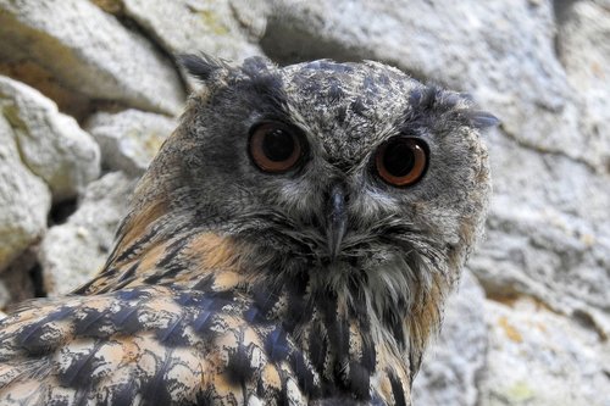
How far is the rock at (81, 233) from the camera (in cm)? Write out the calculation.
Edge pixels: (111, 171), (52, 296)
Physical span ≈ 7.4 cm
Apparent span = √((111 − 52)² + (296 − 171)²) = 138 px
Focal length ≈ 2770 px
Distance from the camera = focal length × physical span / apparent span = 2770 × 7.4 / 138 = 148.5 cm
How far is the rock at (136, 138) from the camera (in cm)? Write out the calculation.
Edge pixels: (85, 123), (176, 123)
Physical span ≈ 5.0 cm
Apparent span = 176 − 85 = 91 px
Distance from the camera = focal length × physical span / apparent span = 2770 × 5.0 / 91 = 152.2 cm
